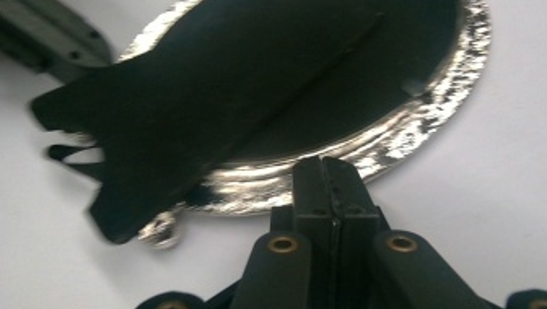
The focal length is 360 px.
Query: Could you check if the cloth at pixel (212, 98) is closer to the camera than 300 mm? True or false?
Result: True.
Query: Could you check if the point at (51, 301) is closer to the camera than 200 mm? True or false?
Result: True.
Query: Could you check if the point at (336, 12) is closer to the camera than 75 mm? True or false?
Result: False.
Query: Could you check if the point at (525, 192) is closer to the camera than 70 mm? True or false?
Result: False.
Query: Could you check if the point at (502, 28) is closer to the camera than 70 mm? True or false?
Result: False.
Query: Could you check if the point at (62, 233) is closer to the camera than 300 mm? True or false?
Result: True.
